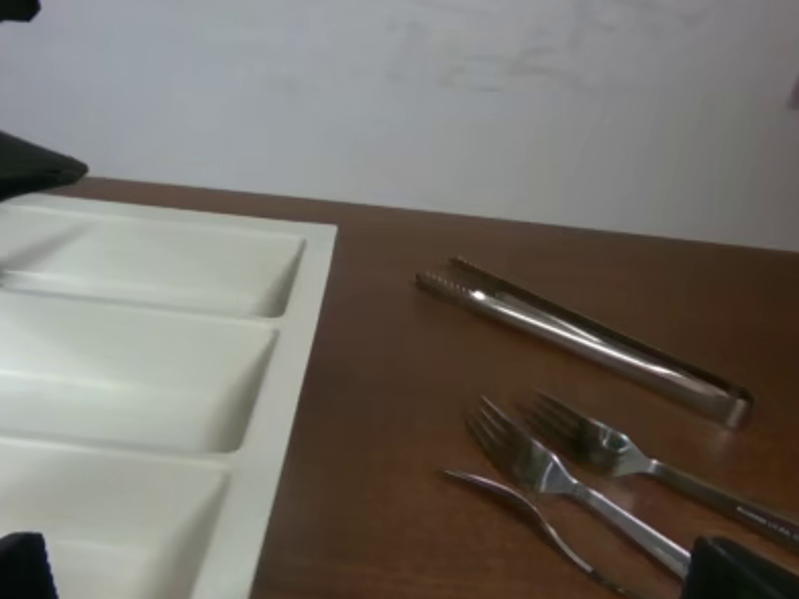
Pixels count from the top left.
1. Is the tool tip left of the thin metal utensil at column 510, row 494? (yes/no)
yes
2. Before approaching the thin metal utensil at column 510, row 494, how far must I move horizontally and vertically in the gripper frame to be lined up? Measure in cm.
right 7.1 cm / down 13.4 cm
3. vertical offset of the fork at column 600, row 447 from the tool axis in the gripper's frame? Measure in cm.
down 12.8 cm
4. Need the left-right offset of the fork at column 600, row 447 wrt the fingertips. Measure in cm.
right 12.2 cm
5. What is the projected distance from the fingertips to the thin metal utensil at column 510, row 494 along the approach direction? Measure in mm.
about 184 mm
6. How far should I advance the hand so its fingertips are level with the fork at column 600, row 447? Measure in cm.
about 21.4 cm
